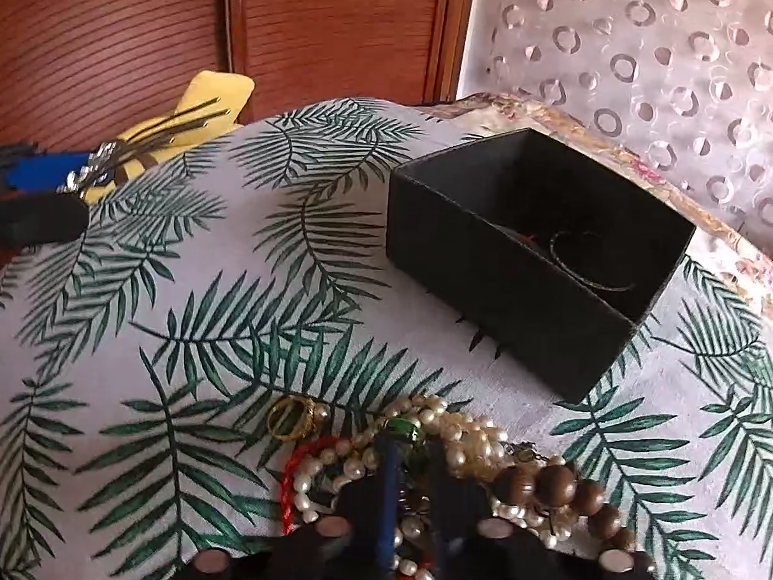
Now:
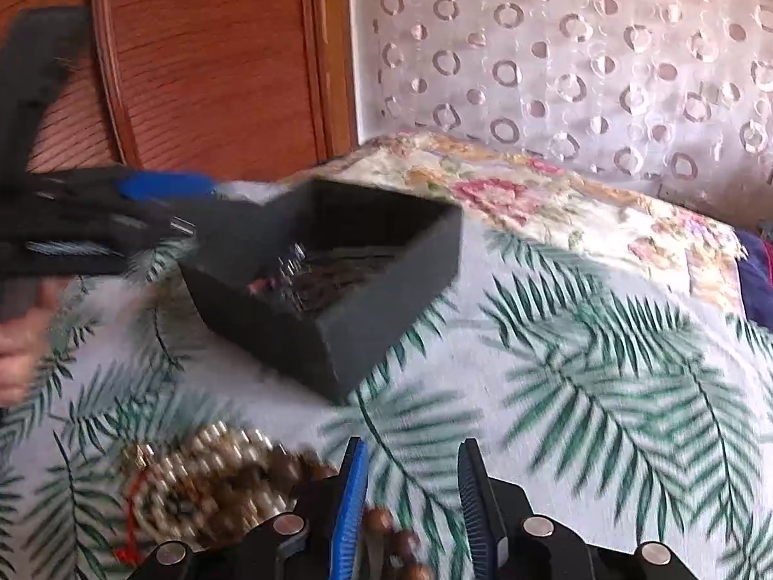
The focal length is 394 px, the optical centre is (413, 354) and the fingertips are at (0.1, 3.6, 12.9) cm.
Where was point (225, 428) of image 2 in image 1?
[449, 409]
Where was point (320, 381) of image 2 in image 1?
[563, 373]
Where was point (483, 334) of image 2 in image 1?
[682, 358]
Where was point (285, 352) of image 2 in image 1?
[537, 332]
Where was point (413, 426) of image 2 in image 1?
[637, 443]
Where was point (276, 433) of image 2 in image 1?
[505, 423]
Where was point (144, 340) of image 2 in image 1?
[291, 254]
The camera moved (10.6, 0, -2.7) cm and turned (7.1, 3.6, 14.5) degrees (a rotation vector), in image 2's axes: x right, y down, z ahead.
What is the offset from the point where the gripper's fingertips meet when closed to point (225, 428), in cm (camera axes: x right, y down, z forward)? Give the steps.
In image 1: (449, 409)
Lens distortion: too large to triangulate
Depth by eye ≈ 17.8 cm
Right of the camera ≈ -9.3 cm
Down from the camera ≈ 3.7 cm
From the fingertips = (right, down, depth) - fingertips = (-9.3, 3.7, 17.8) - (0.1, 3.6, 12.9) = (-9.4, 0.1, 4.9) cm
Between the fingers? no
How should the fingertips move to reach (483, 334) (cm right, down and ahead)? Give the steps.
In image 1: (682, 358)
Lens distortion: too large to triangulate
Depth by eye ≈ 23.2 cm
Right of the camera = (x - centre x) · depth / focal length = (483 - 413) · 23.2 / 394 = 4.1 cm
Down from the camera = (y - centre y) · depth / focal length = (334 - 354) · 23.2 / 394 = -1.2 cm
From the fingertips = (right, down, depth) - fingertips = (4.1, -1.2, 23.2) - (0.1, 3.6, 12.9) = (4.0, -4.8, 10.3) cm
Between the fingers? no
